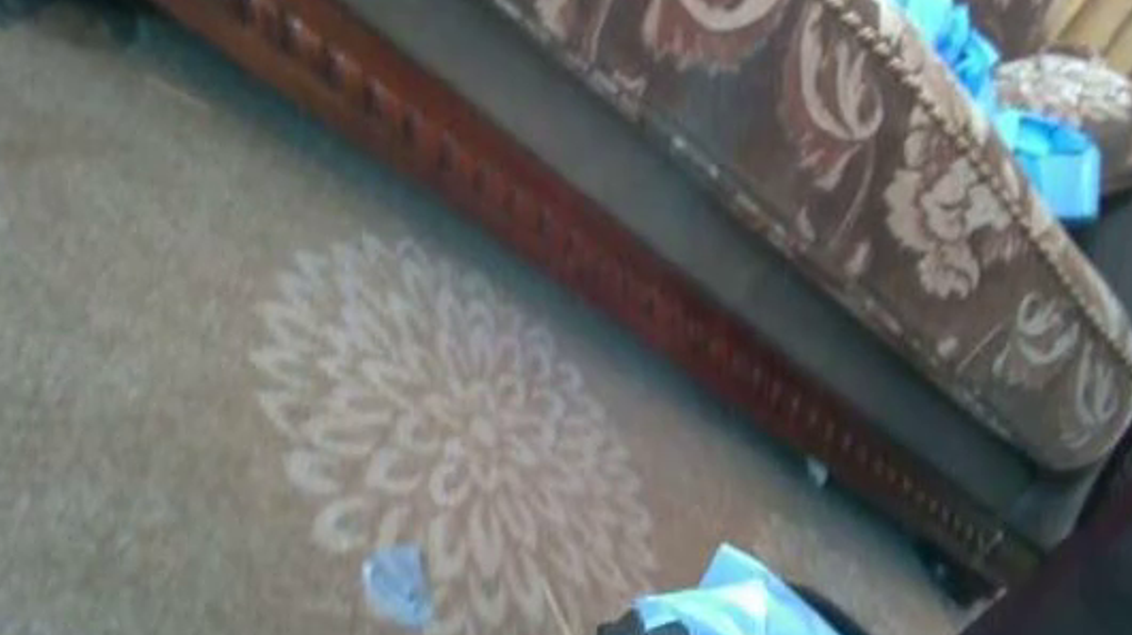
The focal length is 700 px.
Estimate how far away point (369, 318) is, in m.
0.68
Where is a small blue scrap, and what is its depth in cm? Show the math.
Pixel: (395, 572)
Edge pixels: (365, 596), (427, 583)
Apparent size = √((427 - 365)² + (596 - 583)²) = 63 px
Real size ≈ 5.1 cm
Distance from the camera = focal length · real size / apparent size = 700 · 5.1 / 63 = 56.7 cm
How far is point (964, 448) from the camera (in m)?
1.11
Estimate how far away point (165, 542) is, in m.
0.44
